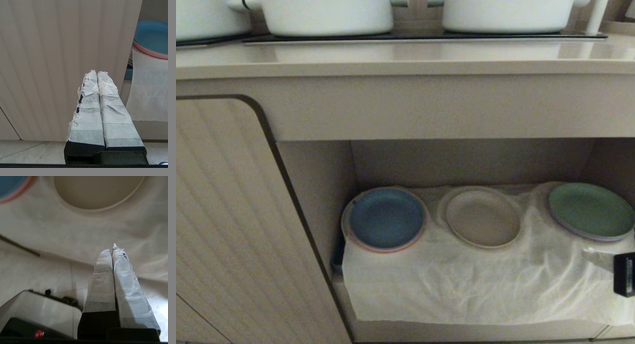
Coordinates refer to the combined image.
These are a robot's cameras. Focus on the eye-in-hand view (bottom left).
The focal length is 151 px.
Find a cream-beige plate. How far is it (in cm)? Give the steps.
Position in the image: (96, 192)
Opposite edges: (58, 193), (132, 193)
Apparent size = 132 - 58 = 74 px
True size: about 15.5 cm
Distance from the camera = focal length * true size / apparent size = 151 * 15.5 / 74 = 31.6 cm
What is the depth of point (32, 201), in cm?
34.6
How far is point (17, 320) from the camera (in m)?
0.549
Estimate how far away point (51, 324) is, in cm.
51.8
